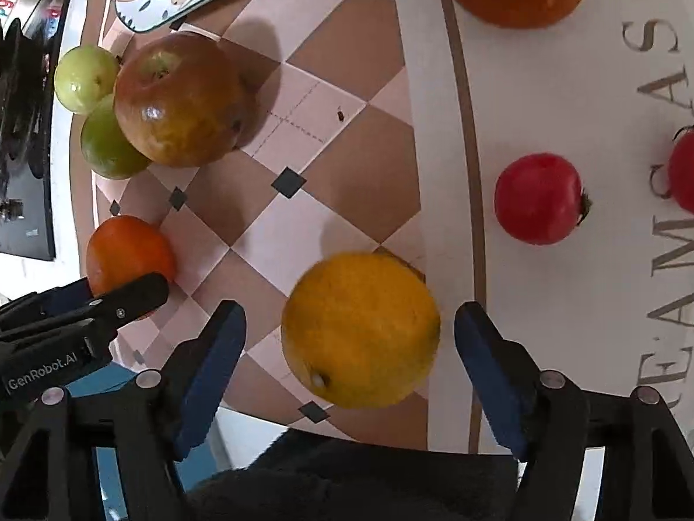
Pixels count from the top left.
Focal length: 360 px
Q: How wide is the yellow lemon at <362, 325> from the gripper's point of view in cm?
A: 5.4
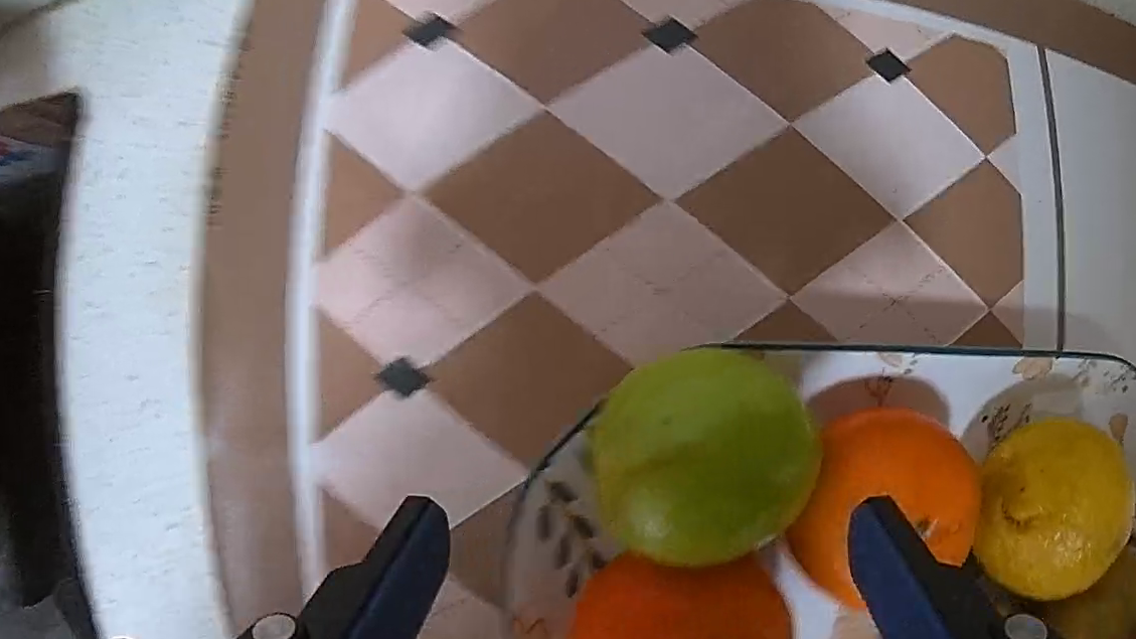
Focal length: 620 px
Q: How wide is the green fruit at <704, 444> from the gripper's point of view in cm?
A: 5.4
